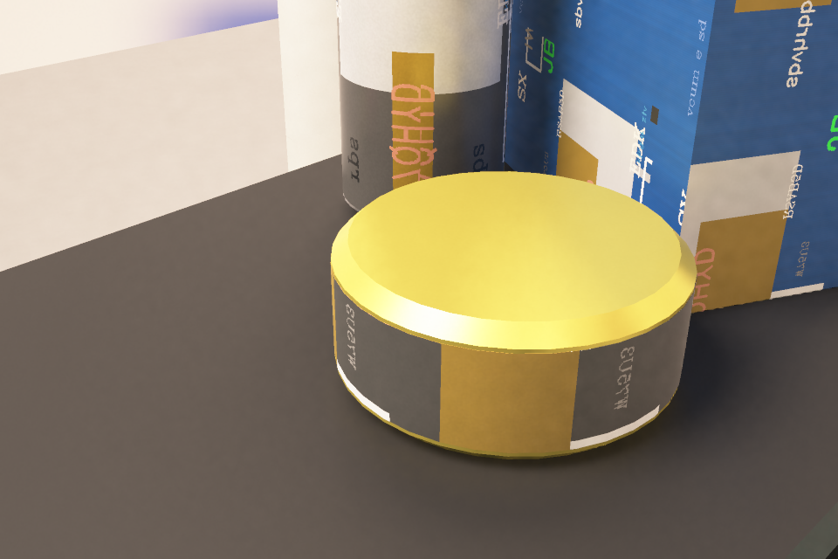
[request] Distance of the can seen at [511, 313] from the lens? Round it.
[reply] Approx. 0.20 m
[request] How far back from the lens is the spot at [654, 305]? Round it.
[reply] Approx. 0.21 m
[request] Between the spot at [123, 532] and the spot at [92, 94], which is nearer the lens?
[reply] The spot at [123, 532]
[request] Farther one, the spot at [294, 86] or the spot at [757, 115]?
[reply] The spot at [294, 86]
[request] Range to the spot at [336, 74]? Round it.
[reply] Approx. 0.49 m
